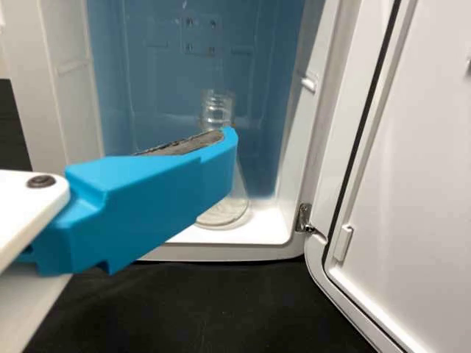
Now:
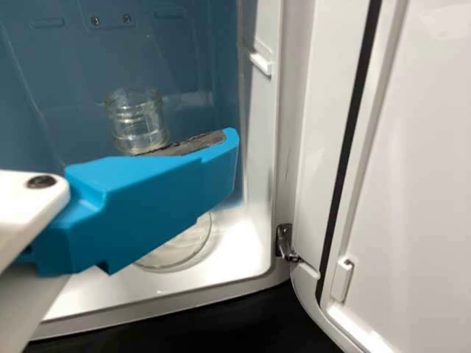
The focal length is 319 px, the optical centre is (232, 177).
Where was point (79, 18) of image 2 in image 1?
[179, 44]
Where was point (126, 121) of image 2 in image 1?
[211, 108]
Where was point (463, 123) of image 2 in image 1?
[425, 123]
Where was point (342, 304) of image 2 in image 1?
[342, 263]
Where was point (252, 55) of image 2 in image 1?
[303, 80]
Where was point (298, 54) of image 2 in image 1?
[334, 79]
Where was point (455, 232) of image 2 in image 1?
[418, 194]
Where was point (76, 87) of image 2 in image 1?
[163, 92]
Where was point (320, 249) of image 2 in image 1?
[330, 220]
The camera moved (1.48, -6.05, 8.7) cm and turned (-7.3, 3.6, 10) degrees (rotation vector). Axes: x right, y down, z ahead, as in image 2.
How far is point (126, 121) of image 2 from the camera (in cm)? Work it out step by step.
Match in image 1: (211, 108)
Lens distortion: small
With the camera's turn undone = (211, 108) rotated by (7.3, -3.6, -10) degrees = (174, 70)
Parallax in y = 70 - 121 = -51 px
Pixels from centre = 70 - 177 = -107 px
Depth = (focal length · move down - pixels from centre · move ahead) / parallax = (319 · (-6.05) - (-107) · 8.7) / (-51) = (-1929.95 - (-930.9)) / (-51) = -999.05 / (-51) = 19.6 cm
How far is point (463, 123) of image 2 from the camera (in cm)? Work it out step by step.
Match in image 1: (425, 123)
Lens distortion: small
With the camera's turn undone = (425, 123) rotated by (7.3, -3.6, -10) degrees = (389, 51)
Parallax in x = 389 - 463 = -74 px
Pixels from centre = 389 - 232 = 157 px
Depth = (focal length · move right - pixels from centre · move ahead) / parallax = (319 · 1.48 - 157 · 8.7) / (-74) = (472.12 - 1365.9) / (-74) = -893.78 / (-74) = 12.1 cm
